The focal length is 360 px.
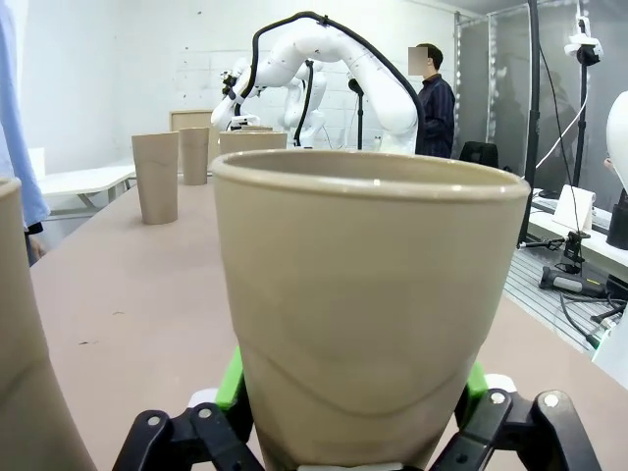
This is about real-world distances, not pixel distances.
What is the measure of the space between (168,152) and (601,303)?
92.8cm

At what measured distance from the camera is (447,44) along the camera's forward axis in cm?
357.7

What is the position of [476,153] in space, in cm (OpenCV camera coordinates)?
(137.4, -74.8, 274.3)

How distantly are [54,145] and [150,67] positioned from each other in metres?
1.63

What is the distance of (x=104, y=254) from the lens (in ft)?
1.46

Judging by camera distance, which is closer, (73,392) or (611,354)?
(73,392)

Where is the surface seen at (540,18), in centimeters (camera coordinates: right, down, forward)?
(207.8, -205.8, 232.3)

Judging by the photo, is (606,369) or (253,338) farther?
(606,369)

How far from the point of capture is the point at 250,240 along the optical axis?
2.53 inches

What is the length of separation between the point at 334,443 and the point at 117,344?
0.25 m

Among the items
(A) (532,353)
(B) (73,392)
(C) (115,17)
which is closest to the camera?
(B) (73,392)

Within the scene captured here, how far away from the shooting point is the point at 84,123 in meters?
2.25

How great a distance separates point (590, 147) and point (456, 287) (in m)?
3.32

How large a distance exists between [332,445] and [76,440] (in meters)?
0.09

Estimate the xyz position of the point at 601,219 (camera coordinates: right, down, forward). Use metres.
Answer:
(0.898, -0.071, 0.855)

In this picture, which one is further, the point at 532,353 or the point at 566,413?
the point at 532,353

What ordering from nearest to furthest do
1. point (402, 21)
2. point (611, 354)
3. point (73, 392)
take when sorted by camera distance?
point (73, 392)
point (611, 354)
point (402, 21)

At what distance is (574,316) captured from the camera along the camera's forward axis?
1.826ft

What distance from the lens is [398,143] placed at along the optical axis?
95.6 centimetres

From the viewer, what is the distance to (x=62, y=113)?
6.097 ft

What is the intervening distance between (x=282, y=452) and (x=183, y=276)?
33.6cm

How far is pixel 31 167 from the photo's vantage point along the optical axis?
528 mm

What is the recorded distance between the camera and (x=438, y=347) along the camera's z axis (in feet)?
0.22
